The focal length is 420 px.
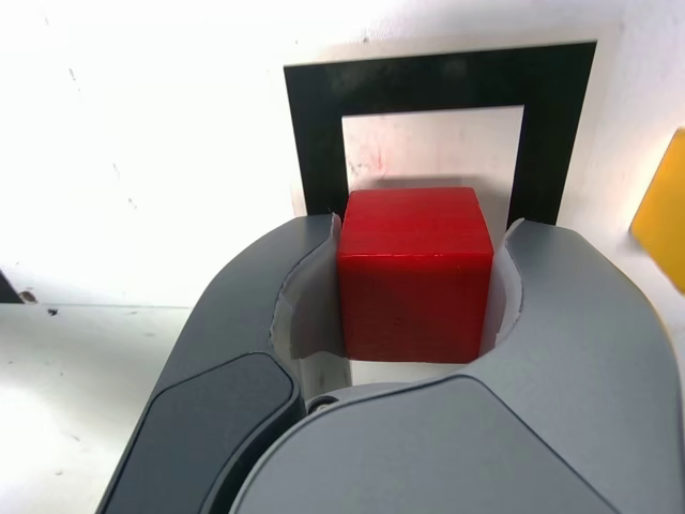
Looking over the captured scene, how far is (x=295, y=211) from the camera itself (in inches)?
6.78

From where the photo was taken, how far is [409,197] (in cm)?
13.4

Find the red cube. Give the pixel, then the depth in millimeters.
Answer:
(414, 272), 106 millimeters

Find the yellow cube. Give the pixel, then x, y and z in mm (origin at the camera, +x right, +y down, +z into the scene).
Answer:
(661, 209), at (108, -16, 139)

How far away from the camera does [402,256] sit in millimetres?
105

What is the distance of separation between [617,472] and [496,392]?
0.016 meters

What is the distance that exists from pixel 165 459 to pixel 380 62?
0.410 feet

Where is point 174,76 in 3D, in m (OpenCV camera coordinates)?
(-0.058, -0.064, 0.146)

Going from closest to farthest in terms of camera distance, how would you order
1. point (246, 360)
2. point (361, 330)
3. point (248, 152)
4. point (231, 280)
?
point (246, 360)
point (231, 280)
point (361, 330)
point (248, 152)

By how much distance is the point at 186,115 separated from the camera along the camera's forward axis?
6.06 inches

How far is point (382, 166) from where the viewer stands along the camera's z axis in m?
0.156

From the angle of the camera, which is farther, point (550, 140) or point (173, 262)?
point (173, 262)

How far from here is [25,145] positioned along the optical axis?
0.560ft

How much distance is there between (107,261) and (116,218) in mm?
28

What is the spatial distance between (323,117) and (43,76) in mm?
105

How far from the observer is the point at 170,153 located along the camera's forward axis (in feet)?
0.539

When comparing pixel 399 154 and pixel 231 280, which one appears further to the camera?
pixel 399 154

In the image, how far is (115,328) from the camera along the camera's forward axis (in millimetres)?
232

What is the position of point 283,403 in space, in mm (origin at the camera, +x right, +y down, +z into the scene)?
(-9, 23, 66)
